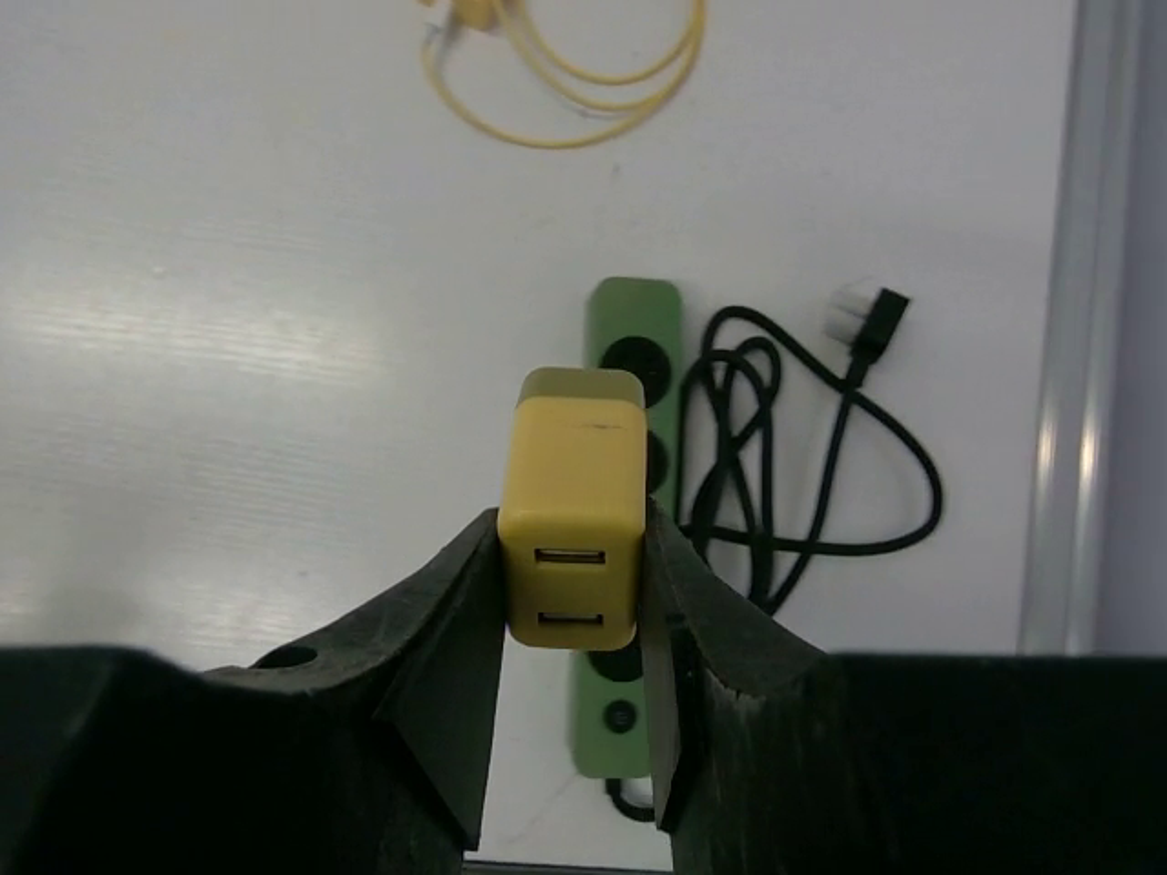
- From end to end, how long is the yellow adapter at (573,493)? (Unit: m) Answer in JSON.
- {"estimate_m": 0.057}
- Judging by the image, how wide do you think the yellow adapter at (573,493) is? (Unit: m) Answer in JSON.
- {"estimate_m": 0.025}
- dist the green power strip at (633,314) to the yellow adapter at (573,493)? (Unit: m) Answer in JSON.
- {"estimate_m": 0.245}
